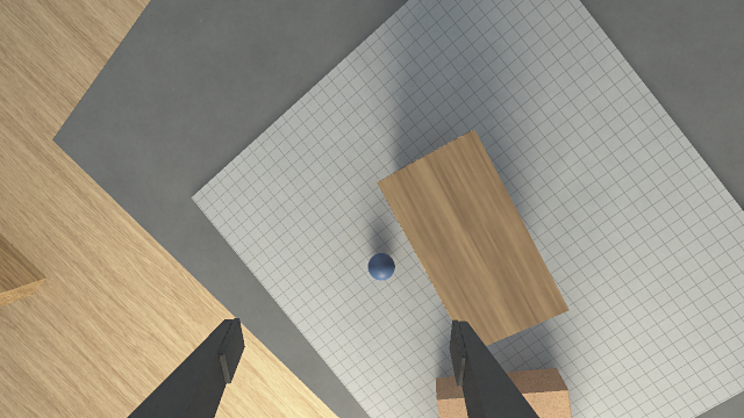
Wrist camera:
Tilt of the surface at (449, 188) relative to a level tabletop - 0 degrees
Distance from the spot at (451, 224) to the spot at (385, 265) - 12.4 centimetres
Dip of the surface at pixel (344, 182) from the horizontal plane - 0 degrees
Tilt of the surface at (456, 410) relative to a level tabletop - 0 degrees
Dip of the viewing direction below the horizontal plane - 78 degrees
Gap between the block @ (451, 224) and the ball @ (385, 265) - 3.9 centimetres
